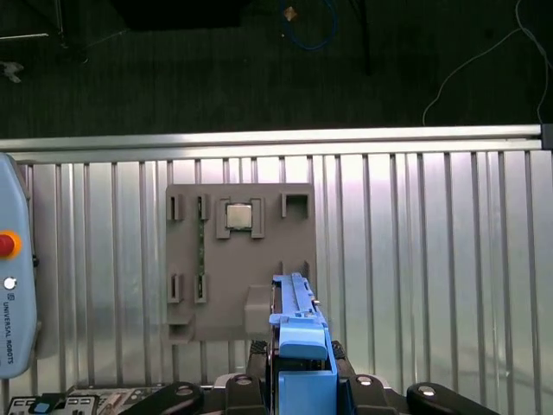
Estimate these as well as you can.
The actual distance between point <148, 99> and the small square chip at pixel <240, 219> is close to 1.02 m.
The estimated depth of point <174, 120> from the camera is 1.28 m.
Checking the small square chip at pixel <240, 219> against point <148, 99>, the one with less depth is the small square chip at pixel <240, 219>.
